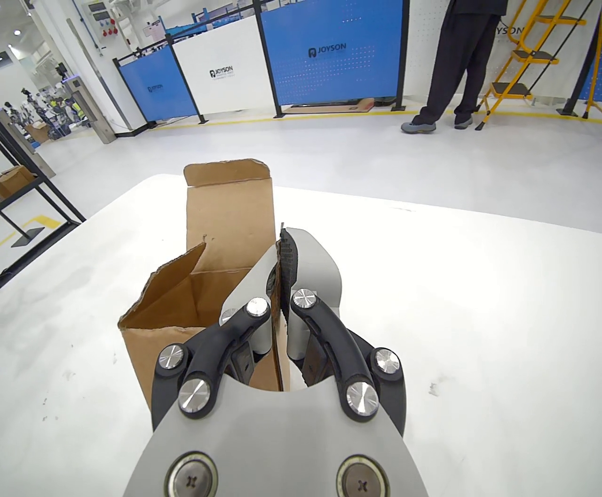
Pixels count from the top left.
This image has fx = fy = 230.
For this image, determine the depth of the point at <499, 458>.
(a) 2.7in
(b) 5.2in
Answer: b
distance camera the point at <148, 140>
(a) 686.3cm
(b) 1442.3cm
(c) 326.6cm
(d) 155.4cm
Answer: c
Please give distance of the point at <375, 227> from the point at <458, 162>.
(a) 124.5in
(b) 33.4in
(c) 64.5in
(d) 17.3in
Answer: c
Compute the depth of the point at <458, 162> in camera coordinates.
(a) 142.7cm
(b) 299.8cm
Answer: a
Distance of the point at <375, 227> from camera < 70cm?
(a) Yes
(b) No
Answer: a
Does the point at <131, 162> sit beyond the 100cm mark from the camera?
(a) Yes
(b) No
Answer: a
